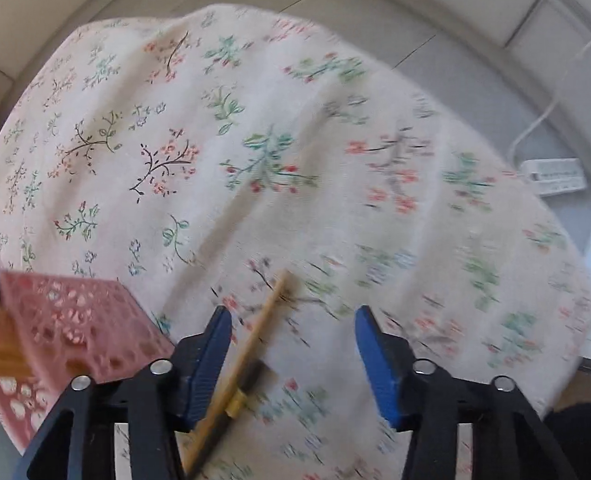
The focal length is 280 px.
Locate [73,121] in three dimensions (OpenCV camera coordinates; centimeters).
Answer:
(-19.5, -10.5, 17.6)

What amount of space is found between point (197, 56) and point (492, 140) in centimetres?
51.0

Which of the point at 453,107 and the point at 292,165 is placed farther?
the point at 453,107

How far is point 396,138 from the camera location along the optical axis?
0.523ft

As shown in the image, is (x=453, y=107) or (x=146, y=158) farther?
(x=453, y=107)

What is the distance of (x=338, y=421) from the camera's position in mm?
142

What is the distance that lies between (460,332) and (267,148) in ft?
0.528

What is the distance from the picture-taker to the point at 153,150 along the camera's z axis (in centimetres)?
17.3

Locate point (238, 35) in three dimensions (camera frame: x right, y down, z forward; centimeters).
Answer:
(-4.6, -16.5, 18.2)

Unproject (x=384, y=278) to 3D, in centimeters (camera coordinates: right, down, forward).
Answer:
(4.9, 2.1, 15.1)

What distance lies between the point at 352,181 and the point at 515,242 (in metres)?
0.117

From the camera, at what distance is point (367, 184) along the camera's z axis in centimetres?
15.7

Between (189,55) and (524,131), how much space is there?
614 millimetres

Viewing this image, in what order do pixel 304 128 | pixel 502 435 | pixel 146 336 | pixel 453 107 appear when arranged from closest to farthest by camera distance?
pixel 502 435 < pixel 146 336 < pixel 304 128 < pixel 453 107

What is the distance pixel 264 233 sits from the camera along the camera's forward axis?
15.8cm

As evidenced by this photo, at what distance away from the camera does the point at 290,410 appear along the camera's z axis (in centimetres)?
14.5

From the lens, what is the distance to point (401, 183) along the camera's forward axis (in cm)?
15.6

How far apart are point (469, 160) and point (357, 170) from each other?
0.077 metres

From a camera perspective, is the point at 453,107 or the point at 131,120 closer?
the point at 131,120

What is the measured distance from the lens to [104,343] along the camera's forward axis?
0.344 ft

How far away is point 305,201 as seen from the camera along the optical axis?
0.158m

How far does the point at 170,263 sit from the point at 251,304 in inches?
2.18

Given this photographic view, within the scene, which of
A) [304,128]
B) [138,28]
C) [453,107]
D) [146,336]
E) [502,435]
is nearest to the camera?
[502,435]
